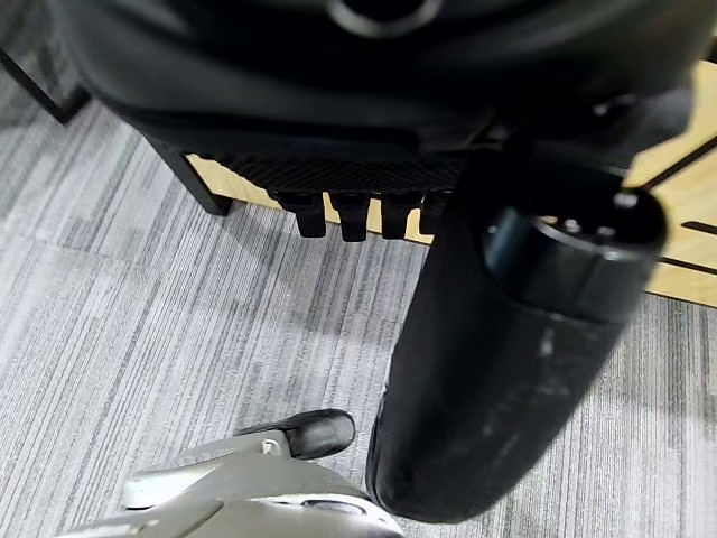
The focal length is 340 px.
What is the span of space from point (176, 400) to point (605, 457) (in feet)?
2.463

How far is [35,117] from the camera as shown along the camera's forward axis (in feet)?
2.209

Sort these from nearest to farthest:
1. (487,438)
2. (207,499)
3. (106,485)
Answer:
(487,438) → (207,499) → (106,485)

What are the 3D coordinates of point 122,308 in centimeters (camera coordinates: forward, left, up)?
(59.3, 44.8, -4.2)

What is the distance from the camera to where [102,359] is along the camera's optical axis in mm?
571

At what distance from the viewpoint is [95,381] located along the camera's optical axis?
1.843 ft

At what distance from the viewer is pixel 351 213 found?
5.26 inches

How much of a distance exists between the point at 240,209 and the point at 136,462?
459mm

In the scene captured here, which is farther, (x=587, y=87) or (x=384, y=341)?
(x=384, y=341)

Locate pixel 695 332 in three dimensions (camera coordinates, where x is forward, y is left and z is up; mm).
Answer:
(673, -633, -95)

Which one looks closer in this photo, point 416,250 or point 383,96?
point 383,96

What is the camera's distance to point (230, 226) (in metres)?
0.642

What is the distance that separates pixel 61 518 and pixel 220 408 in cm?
28.1

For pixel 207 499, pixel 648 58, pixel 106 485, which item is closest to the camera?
pixel 648 58

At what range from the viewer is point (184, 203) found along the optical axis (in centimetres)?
64.9

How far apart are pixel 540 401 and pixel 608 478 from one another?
73.1 cm

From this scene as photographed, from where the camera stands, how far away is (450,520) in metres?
0.083

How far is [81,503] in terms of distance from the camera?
517mm

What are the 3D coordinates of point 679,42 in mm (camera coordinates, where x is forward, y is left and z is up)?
(42, -38, 31)

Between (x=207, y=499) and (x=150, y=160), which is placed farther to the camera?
(x=150, y=160)

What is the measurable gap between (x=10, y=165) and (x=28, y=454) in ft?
1.783

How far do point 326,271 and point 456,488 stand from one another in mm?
573

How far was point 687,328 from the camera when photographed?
674mm
